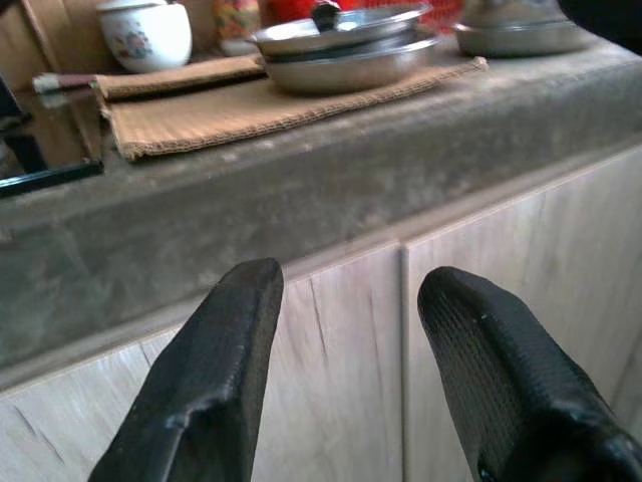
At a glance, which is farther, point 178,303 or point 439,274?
point 178,303

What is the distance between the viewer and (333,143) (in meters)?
0.252

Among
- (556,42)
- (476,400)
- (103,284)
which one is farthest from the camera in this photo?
(556,42)

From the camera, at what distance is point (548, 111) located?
13.09 inches

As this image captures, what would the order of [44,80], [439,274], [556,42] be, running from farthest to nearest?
[44,80], [556,42], [439,274]

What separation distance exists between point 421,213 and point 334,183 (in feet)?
0.281

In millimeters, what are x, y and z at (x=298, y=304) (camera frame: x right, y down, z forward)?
(-20, 46, 296)

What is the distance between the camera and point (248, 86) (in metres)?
0.404

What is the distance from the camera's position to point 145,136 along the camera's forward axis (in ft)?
0.866

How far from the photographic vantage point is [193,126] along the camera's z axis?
285 mm

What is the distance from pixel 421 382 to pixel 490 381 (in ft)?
1.215

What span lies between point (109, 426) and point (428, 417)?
1.054 feet

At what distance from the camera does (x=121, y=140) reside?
0.259m

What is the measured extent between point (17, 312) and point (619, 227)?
0.570m

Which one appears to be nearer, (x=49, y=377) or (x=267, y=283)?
(x=267, y=283)

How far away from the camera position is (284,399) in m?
0.333

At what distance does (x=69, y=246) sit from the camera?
207 mm

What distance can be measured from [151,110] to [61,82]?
30.5 centimetres

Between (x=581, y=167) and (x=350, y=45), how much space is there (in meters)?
0.258

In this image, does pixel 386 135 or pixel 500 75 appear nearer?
pixel 386 135

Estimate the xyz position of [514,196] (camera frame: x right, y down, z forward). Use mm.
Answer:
(165, -40, 359)

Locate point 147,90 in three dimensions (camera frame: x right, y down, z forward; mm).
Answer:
(-175, -148, 400)

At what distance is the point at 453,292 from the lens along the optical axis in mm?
85
